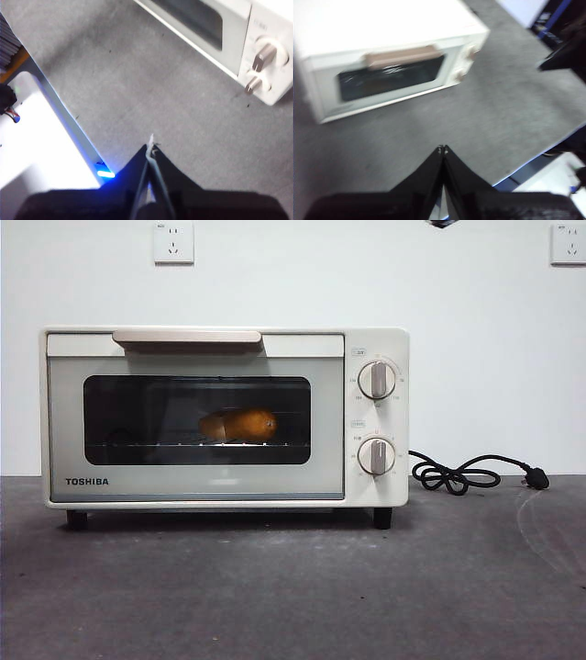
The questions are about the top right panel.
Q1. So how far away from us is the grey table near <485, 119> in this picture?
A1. 573 millimeters

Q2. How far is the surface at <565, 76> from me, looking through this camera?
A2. 842 millimeters

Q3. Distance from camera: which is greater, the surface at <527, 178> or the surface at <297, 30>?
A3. the surface at <527, 178>

